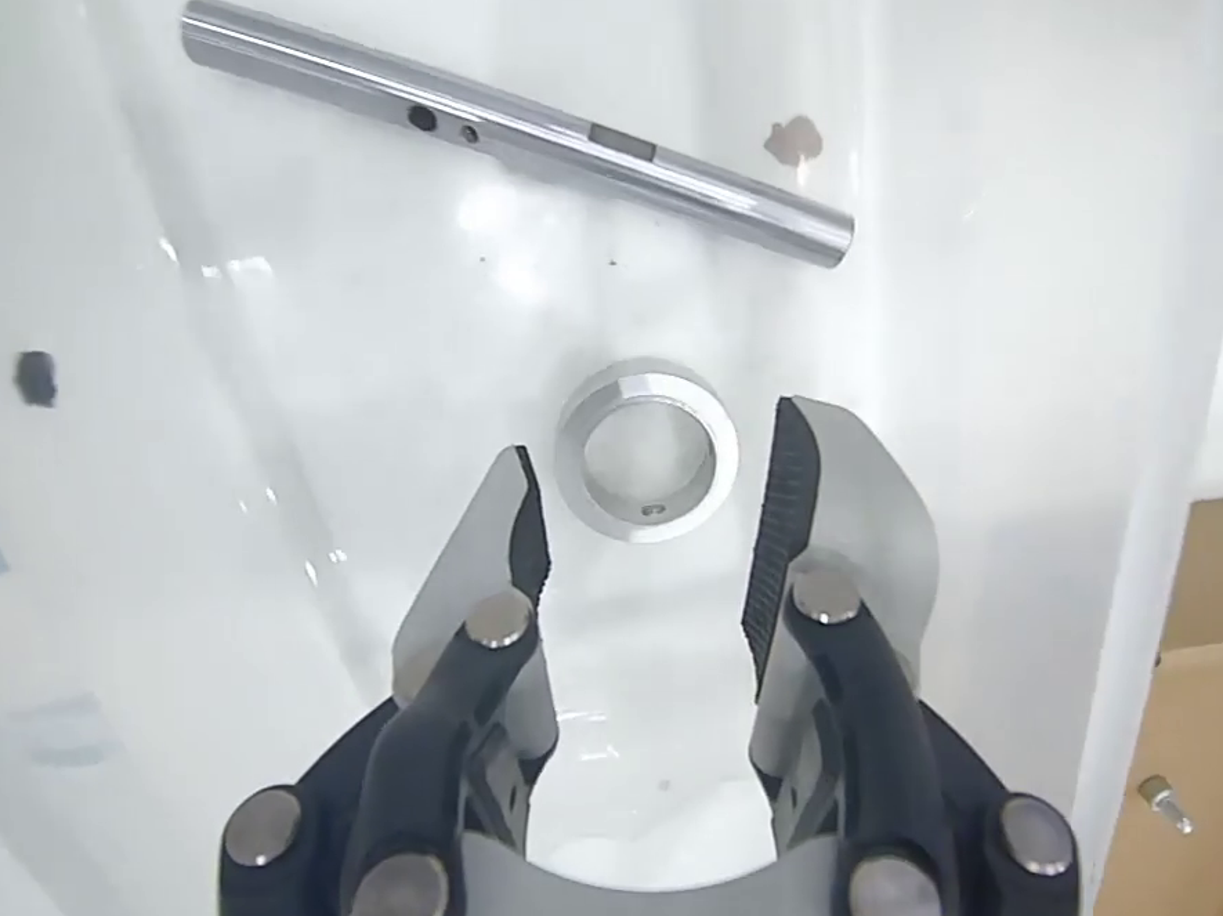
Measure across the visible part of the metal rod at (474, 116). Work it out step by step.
Physical size ≈ 16.1 cm
Edges: (181, 21), (850, 239)
Apparent size = sqrt((850 - 181)^2 + (239 - 21)^2) = 704 px
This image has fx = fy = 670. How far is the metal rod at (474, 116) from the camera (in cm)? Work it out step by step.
Distance = focal length * physical size / apparent size = 670 * 16.1 / 704 = 15.3 cm
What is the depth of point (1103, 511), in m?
0.230
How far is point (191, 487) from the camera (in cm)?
18.5
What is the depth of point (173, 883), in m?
0.247
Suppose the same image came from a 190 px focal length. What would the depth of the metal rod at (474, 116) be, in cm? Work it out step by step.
Distance = focal length * physical size / apparent size = 190 * 16.1 / 704 = 4.3 cm
